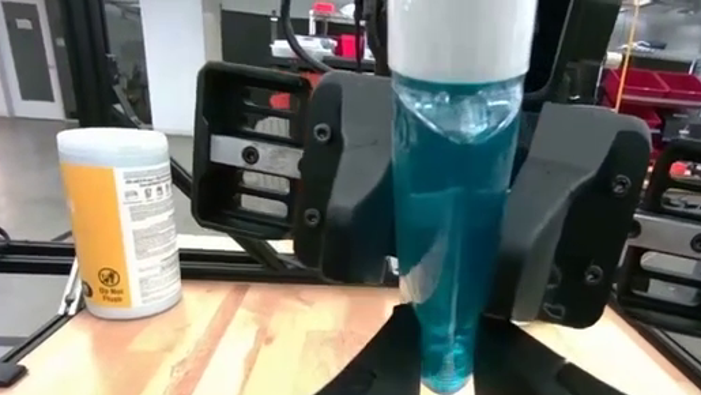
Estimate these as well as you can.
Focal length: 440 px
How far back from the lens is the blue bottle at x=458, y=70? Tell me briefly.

It's 7.0 cm away.

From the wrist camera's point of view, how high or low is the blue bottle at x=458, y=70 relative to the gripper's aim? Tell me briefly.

I'd say 5.8 cm up.

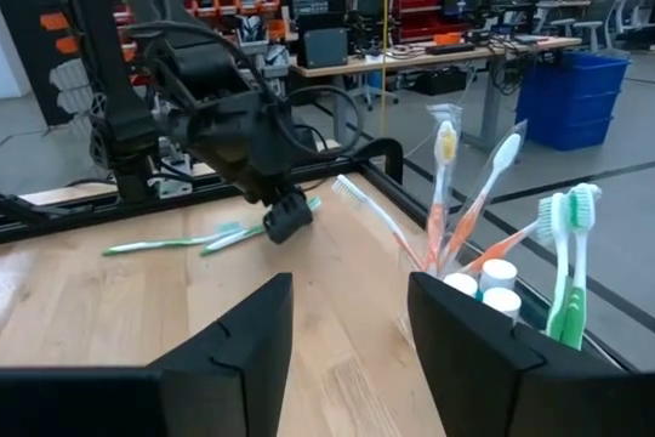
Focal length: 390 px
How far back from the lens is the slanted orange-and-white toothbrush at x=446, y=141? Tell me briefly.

It's 28.6 cm away.

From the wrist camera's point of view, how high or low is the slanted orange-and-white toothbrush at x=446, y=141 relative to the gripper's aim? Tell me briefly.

I'd say 0.9 cm up.

